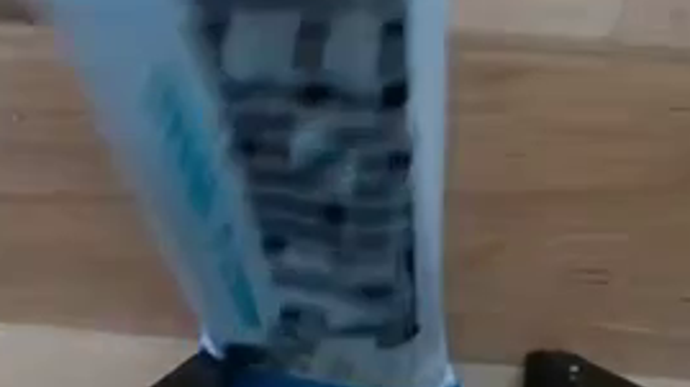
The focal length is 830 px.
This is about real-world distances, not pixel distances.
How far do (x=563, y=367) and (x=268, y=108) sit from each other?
50 mm

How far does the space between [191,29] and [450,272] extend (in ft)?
0.14

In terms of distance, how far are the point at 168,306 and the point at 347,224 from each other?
3.0 centimetres

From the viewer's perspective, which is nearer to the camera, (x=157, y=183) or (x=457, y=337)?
(x=157, y=183)

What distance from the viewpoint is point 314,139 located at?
0.254 feet

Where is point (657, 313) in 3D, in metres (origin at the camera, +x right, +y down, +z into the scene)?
(0.037, 0.015, 0.100)

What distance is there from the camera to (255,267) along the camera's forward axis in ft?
0.29

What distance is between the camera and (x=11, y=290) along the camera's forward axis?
3.96 inches

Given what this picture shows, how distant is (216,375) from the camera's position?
9.3 cm

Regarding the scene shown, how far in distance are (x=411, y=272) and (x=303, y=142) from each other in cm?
2.1

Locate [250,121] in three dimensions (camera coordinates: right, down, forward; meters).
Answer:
(-0.009, -0.006, 0.076)

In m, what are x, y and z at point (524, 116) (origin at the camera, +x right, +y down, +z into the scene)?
(0.018, -0.008, 0.087)

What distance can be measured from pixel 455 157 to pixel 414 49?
0.056 ft

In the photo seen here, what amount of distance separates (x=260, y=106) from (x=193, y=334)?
40 millimetres

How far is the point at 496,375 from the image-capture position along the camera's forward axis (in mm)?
106

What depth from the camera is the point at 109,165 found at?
0.09m

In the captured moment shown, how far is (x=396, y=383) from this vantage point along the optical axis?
4.06 inches

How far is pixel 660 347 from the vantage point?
103 mm

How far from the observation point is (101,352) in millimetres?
105
